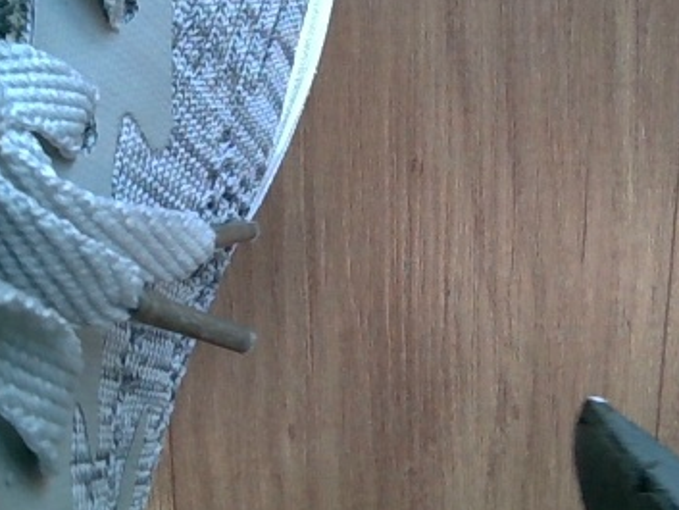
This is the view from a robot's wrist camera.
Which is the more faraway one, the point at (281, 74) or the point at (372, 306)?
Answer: point at (372, 306)
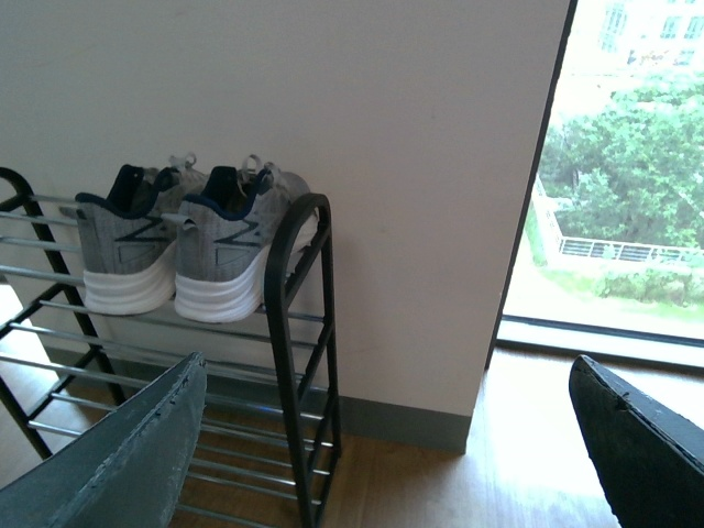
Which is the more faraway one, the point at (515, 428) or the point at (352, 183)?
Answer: point at (515, 428)
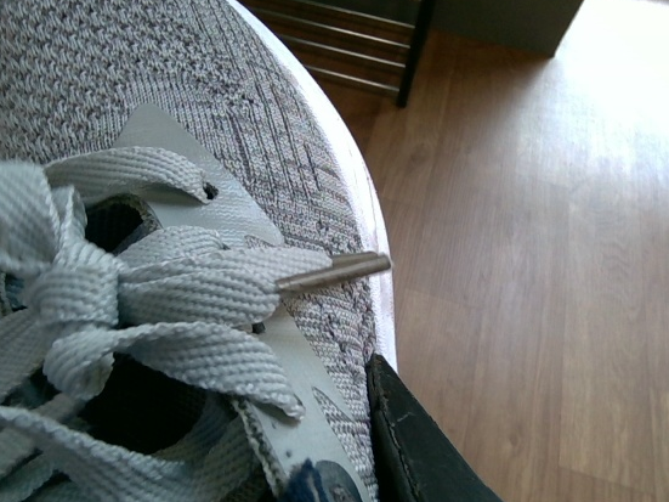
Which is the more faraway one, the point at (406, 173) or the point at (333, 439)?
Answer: point at (406, 173)
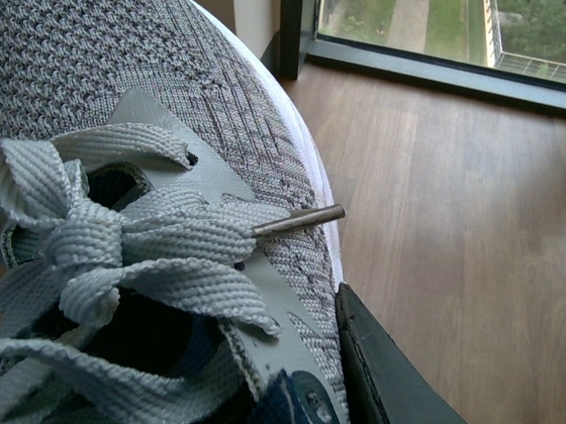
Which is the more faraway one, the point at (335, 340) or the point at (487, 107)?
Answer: point at (487, 107)
